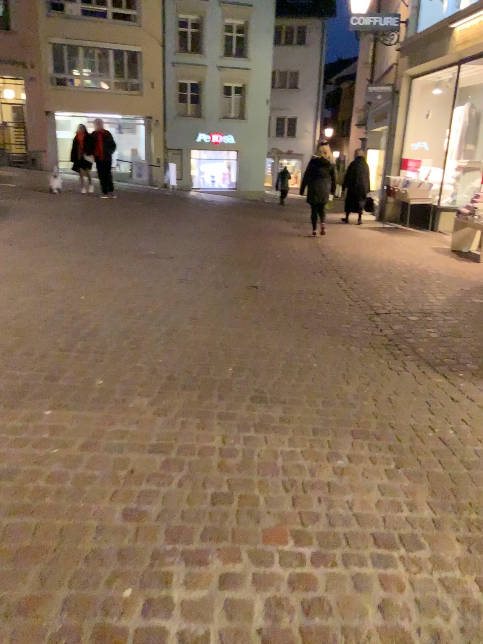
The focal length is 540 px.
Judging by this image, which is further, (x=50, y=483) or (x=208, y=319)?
(x=208, y=319)

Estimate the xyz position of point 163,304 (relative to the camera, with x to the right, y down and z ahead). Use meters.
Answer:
(-0.63, -0.09, 4.38)

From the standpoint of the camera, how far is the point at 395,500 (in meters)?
2.13

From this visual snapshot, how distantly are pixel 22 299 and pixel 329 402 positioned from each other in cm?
254

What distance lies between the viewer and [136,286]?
4.72 metres

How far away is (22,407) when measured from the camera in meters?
2.63

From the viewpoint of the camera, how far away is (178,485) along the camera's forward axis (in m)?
2.12

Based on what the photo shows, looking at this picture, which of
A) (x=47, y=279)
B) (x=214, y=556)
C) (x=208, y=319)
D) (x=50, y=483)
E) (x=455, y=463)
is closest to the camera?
(x=214, y=556)

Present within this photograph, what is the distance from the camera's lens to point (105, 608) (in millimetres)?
1529

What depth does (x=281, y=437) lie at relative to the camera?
2.53 m

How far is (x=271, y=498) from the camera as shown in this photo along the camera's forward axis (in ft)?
6.83

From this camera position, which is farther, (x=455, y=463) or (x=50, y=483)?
(x=455, y=463)

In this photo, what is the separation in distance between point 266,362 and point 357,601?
75.8 inches

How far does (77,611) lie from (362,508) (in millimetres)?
1080

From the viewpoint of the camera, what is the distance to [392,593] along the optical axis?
64.9 inches

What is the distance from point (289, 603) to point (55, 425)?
4.59 feet

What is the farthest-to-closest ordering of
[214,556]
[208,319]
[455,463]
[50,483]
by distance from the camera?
[208,319], [455,463], [50,483], [214,556]

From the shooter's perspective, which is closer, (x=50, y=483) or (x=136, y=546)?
(x=136, y=546)

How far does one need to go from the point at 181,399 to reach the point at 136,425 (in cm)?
36

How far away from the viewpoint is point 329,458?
7.86 ft

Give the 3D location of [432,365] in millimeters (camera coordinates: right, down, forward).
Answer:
(1308, 339, 3645)

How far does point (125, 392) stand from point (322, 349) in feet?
4.88

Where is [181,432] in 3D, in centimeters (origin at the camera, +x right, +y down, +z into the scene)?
(-28, 55, 251)
